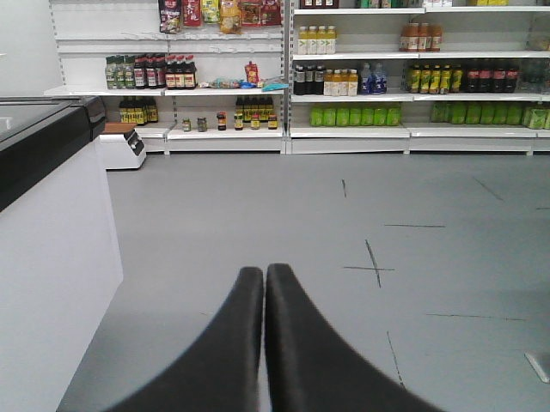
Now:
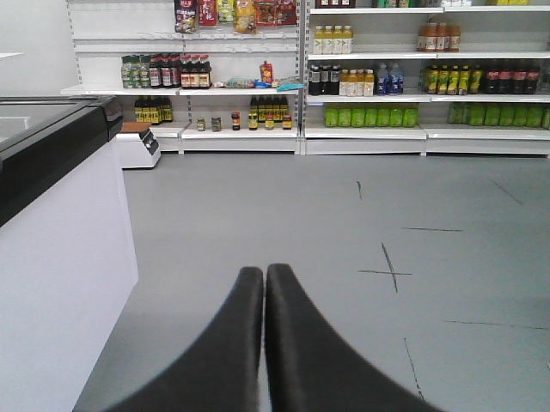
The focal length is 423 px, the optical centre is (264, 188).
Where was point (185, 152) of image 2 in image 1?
[170, 152]
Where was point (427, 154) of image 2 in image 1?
[410, 152]
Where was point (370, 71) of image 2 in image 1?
[354, 71]
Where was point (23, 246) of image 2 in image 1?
[5, 245]
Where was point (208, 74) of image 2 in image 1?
[193, 74]
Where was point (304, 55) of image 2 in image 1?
[289, 55]
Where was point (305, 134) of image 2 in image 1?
[291, 133]
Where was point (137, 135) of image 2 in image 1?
[121, 135]
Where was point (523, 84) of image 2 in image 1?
[503, 83]
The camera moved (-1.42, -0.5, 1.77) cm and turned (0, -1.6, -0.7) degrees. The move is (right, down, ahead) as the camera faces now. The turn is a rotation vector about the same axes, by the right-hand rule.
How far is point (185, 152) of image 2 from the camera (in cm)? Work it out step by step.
Same point in image 1: (170, 152)
Lens distortion: small
Without the rotation = (170, 152) rotated by (0, 1.6, 0.7) degrees = (183, 151)
Shift in x = 183 - 185 = -2 px, too small to triangulate
Depth by eye ≈ 329.6 cm
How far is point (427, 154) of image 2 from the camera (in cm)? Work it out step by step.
Same point in image 1: (410, 152)
Lens distortion: small
Without the rotation = (410, 152) rotated by (0, 1.6, 0.7) degrees = (424, 154)
Shift in x = 424 - 427 = -3 px, too small to triangulate
Depth by eye ≈ 317.0 cm
